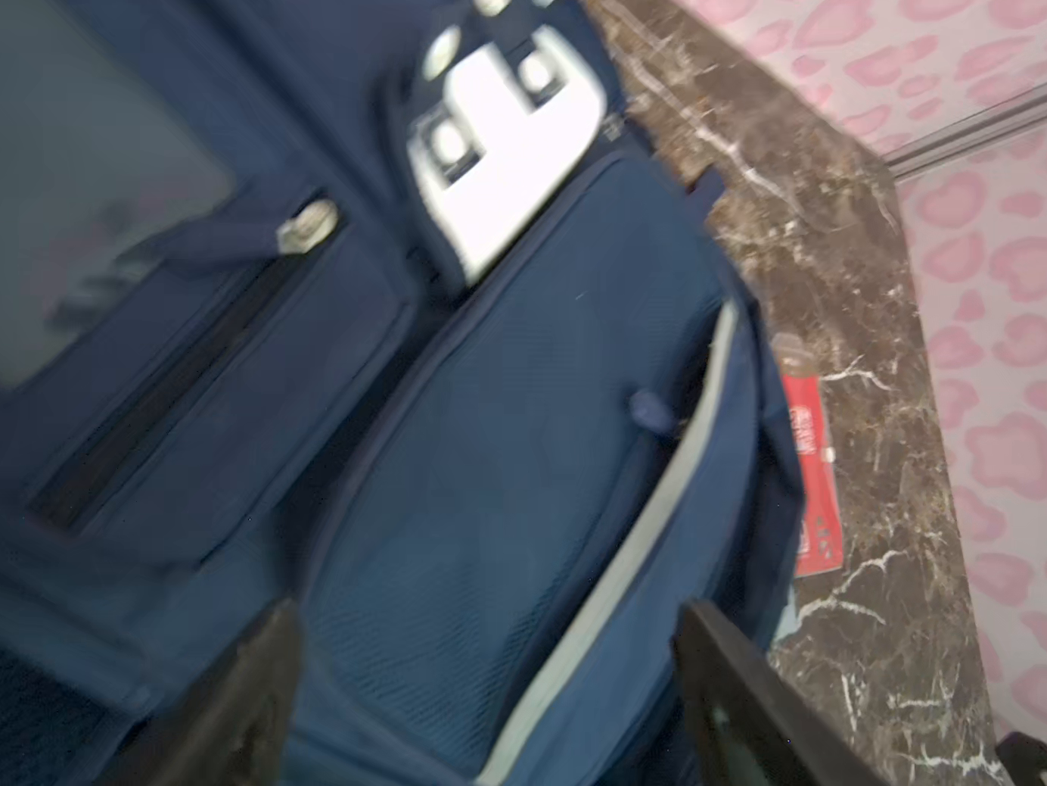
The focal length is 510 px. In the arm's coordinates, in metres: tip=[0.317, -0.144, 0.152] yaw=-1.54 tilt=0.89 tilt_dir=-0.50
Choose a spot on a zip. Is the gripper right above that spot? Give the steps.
Zip: pixel (82, 481)
Spot straight below the gripper: (352, 578)
Gap right in the picture ≈ -0.069 m
Gap up in the picture ≈ 0.026 m
Picture right, in the arm's axes = (cos(yaw), sin(yaw)) = (cos(-1.54), sin(-1.54)) = (0.031, -1.000)
Picture up, in the arm's axes = (-sin(yaw), cos(yaw)) = (1.000, 0.031)
Move = gap right × picture right + gap up × picture up = -0.069 × (0.031, -1.000) + 0.026 × (1.000, 0.031) = (0.024, 0.070) m
Goal = tip + move = (0.317, -0.144) + (0.024, 0.070) = (0.341, -0.074) m
Length of the move = √(0.024² + 0.070²) = 0.074 m
Lined up (within 0.02 m)? 0.074 ≥ 0.02, so no
